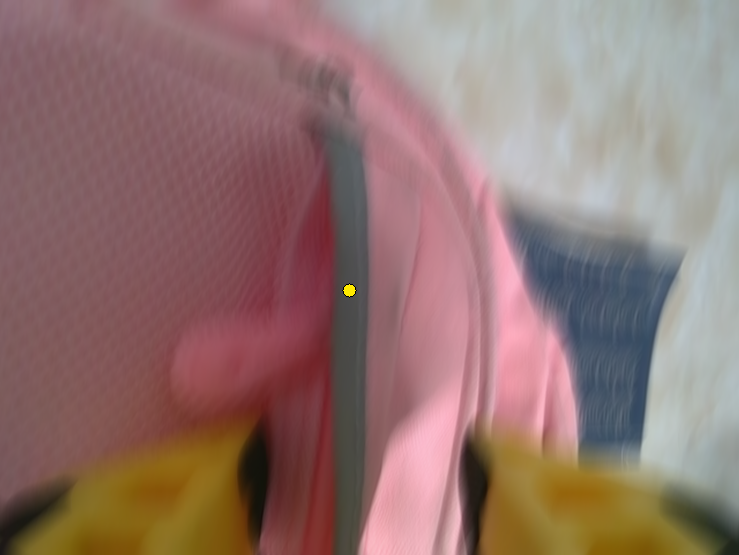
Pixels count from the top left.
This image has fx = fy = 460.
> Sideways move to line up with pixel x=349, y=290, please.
Left 0.3 cm
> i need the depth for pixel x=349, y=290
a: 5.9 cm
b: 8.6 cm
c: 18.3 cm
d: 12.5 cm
b
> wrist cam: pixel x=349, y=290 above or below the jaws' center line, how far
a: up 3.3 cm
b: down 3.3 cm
a
